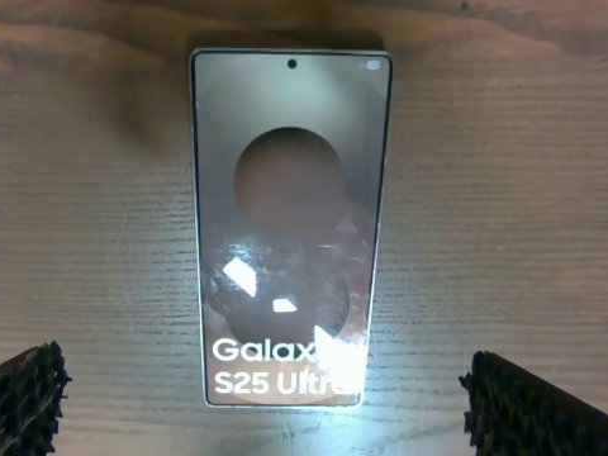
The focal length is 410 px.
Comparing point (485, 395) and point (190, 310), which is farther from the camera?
point (190, 310)

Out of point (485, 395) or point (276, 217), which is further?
point (276, 217)

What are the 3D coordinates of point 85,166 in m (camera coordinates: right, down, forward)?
(-0.091, -0.026, 0.164)

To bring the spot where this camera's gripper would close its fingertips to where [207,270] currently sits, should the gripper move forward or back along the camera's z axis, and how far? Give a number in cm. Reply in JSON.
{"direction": "forward", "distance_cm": 7.9}

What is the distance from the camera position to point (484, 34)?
6.63 inches

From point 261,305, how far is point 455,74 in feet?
0.414

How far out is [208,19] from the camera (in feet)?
0.505

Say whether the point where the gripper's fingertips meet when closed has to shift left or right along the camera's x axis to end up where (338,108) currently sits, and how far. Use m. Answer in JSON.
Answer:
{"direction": "right", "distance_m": 0.021}

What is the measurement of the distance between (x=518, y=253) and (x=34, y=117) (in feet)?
0.721

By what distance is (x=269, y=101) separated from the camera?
0.155 m

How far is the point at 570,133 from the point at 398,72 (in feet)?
0.268

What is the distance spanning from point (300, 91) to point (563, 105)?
0.113 meters

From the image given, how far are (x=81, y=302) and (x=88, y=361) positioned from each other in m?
0.032

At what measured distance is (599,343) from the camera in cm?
22.1

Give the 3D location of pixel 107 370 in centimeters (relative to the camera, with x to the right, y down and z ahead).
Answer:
(-9.6, 7.0, 19.3)

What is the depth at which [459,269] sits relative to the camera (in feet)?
0.651

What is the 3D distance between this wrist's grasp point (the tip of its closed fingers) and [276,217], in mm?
84

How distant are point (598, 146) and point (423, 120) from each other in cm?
8.0

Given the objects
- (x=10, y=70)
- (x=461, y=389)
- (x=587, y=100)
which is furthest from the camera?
(x=461, y=389)

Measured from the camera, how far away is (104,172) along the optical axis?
16.6cm

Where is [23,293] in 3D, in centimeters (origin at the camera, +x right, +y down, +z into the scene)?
(-12.7, 3.0, 17.7)

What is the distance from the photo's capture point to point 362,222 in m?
0.175

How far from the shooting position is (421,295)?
201 millimetres

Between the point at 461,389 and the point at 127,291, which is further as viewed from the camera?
the point at 461,389

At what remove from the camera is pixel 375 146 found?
0.166 meters

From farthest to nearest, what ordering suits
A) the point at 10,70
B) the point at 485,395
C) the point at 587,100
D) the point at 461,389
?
the point at 461,389 > the point at 587,100 > the point at 10,70 > the point at 485,395

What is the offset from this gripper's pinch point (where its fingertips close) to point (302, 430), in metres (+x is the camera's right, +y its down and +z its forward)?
(0.007, 0.073, 0.122)
